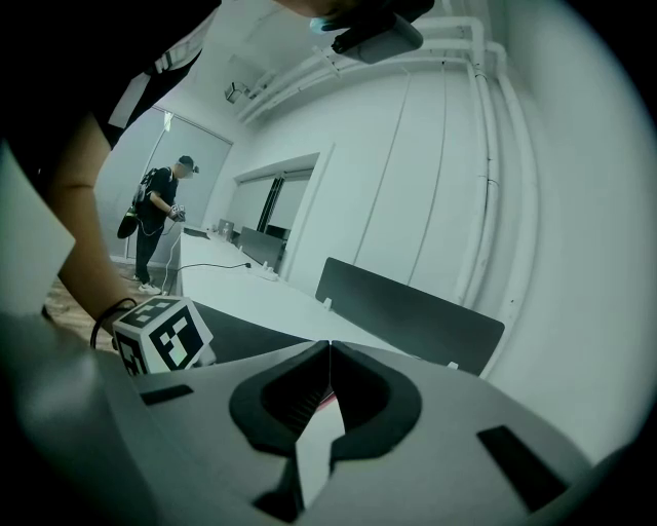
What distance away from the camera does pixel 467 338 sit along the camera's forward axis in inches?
17.97

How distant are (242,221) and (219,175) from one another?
1236 millimetres

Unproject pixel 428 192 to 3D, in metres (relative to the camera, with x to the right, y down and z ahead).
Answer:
(0.543, -0.382, 0.749)

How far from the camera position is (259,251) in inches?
51.77

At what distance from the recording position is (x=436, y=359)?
0.510 m

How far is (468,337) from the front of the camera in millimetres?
455

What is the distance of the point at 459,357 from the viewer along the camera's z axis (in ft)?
1.513

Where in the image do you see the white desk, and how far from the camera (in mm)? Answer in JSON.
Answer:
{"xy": [231, 284], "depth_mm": 720}

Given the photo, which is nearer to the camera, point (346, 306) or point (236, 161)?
point (346, 306)

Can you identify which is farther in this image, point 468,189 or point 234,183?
point 234,183

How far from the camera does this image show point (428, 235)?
2.417 ft

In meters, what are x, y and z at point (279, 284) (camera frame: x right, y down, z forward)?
(-0.345, 0.154, 1.013)

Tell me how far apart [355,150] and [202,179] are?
109.71 inches

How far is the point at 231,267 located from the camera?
945 mm

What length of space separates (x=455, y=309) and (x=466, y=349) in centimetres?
17.6

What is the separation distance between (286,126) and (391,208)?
2.083 meters

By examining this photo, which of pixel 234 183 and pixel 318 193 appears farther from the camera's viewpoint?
pixel 234 183

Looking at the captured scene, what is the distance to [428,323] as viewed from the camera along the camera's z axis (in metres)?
0.553
